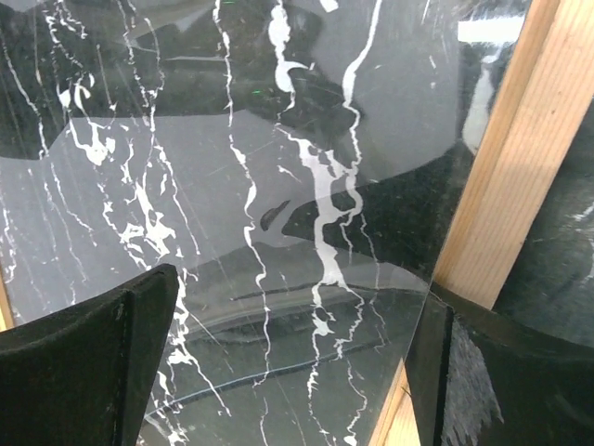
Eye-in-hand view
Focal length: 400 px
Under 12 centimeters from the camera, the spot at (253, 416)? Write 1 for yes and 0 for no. 0
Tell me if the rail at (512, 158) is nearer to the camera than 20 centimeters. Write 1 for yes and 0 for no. 1
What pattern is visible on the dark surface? The dark surface has irregular white veins resembling those of marble.
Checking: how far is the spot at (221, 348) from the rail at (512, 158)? 17.4 centimeters.
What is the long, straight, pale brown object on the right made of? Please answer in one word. Wood
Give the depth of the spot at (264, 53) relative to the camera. 14.7 centimeters.
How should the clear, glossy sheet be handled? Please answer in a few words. Gently, holding it by its edges.
